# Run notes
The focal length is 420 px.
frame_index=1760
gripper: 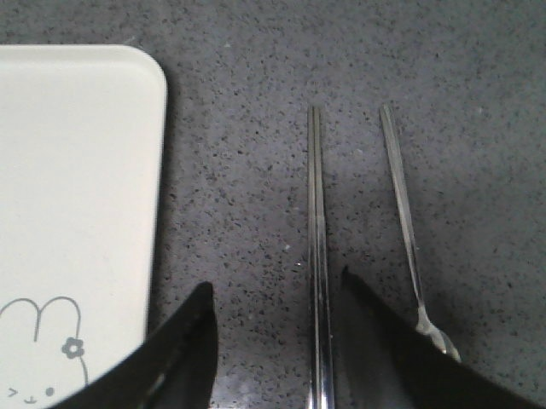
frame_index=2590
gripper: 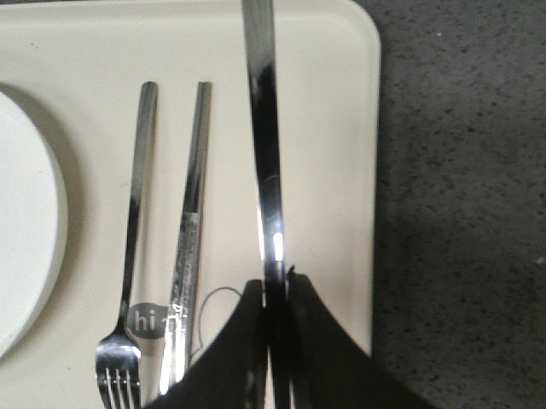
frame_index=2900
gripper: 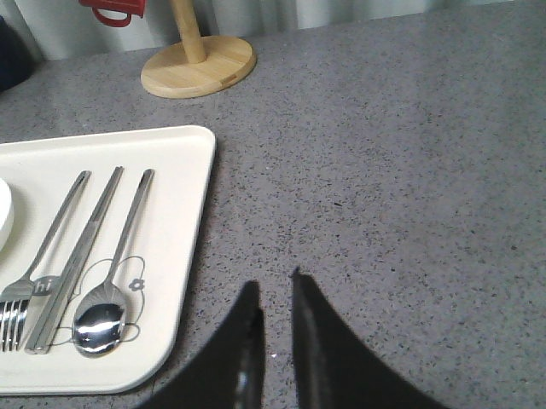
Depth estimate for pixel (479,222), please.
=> 30.7 centimetres
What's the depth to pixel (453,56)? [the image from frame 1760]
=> 28.8 centimetres
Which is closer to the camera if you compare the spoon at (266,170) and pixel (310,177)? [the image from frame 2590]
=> the spoon at (266,170)
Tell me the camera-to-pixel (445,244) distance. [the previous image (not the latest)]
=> 20.4 centimetres
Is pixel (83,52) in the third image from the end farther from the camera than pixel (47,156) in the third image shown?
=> no
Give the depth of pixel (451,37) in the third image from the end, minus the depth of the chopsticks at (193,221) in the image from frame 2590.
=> 6.4 centimetres
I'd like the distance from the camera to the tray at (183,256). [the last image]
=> 30.8 centimetres
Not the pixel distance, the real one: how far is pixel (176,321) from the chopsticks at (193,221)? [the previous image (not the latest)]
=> 5.3 centimetres
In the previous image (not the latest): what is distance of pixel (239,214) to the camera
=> 22.6 centimetres
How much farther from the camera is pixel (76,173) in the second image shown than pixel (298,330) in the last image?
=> 15.8 centimetres
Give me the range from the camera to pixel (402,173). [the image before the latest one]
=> 21.3 centimetres
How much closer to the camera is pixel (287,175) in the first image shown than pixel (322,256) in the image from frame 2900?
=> 4.3 centimetres
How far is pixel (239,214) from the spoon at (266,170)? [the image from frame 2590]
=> 13.7 centimetres
